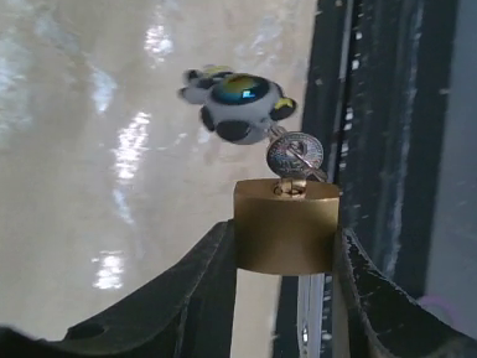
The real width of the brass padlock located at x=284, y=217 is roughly 1.1 inches.
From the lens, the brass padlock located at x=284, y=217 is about 5.2 inches away.
